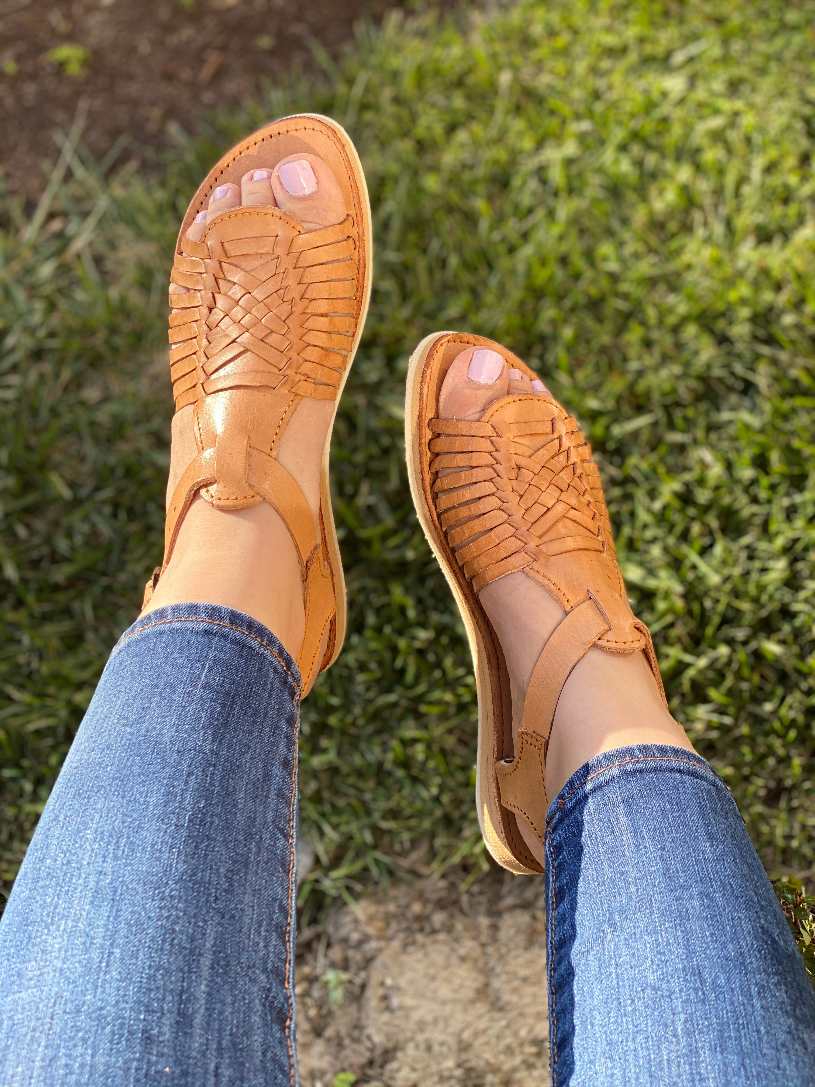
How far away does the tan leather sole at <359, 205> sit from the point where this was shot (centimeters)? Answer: 47.9
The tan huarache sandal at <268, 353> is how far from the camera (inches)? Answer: 17.7
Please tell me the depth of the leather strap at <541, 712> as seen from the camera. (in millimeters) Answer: 395
